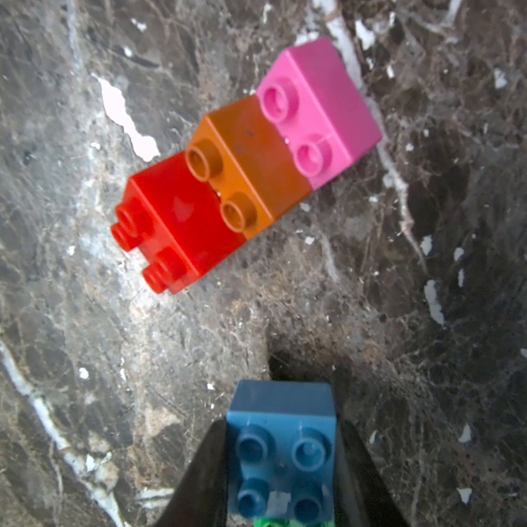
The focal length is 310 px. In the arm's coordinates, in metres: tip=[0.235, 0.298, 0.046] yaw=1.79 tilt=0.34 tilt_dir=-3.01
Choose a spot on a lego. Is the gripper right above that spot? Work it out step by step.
Lego: pixel (312, 101)
Spot straight below the gripper: (277, 436)
Gap right in the picture ~ 0.008 m
Gap up in the picture ~ 0.090 m
Picture right, in the arm's axes = (cos(yaw), sin(yaw)) = (cos(1.79), sin(1.79)) = (-0.217, 0.976)
Picture up, in the arm's axes = (-sin(yaw), cos(yaw)) = (-0.976, -0.217)
Move = gap right * picture right + gap up * picture up = 0.008 * (-0.217, 0.976) + 0.090 * (-0.976, -0.217) = (-0.090, -0.012) m
Target = tip + move = (0.235, 0.298) + (-0.090, -0.012) = (0.145, 0.286) m
Distance to move = sqrt((-0.090)**2 + (-0.012)**2) = 0.091 m
Lined up (within 0.02 m)? 0.091 >= 0.02, so no
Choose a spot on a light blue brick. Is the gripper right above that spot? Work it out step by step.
Light blue brick: pixel (281, 415)
Spot straight below the gripper: (277, 436)
Gap right in the picture ~ 0.001 m
Gap up in the picture ~ 0.011 m
Picture right, in the arm's axes = (cos(yaw), sin(yaw)) = (cos(1.79), sin(1.79)) = (-0.217, 0.976)
Picture up, in the arm's axes = (-sin(yaw), cos(yaw)) = (-0.976, -0.217)
Move = gap right * picture right + gap up * picture up = 0.001 * (-0.217, 0.976) + 0.011 * (-0.976, -0.217) = (-0.011, -0.001) m
Target = tip + move = (0.235, 0.298) + (-0.011, -0.001) = (0.224, 0.297) m
Distance to move = sqrt((-0.011)**2 + (-0.001)**2) = 0.011 m
Lined up (within 0.02 m)? 0.011 < 0.02, so yes
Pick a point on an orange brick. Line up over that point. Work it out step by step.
Orange brick: pixel (239, 156)
Spot straight below the gripper: (277, 436)
Gap right in the picture ~ -0.010 m
Gap up in the picture ~ 0.077 m
Picture right, in the arm's axes = (cos(yaw), sin(yaw)) = (cos(1.79), sin(1.79)) = (-0.217, 0.976)
Picture up, in the arm's axes = (-sin(yaw), cos(yaw)) = (-0.976, -0.217)
Move = gap right * picture right + gap up * picture up = -0.010 * (-0.217, 0.976) + 0.077 * (-0.976, -0.217) = (-0.073, -0.026) m
Target = tip + move = (0.235, 0.298) + (-0.073, -0.026) = (0.162, 0.272) m
Distance to move = sqrt((-0.073)**2 + (-0.026)**2) = 0.077 m
Lined up before moving (within 0.02 m)? 0.077 >= 0.02, so no
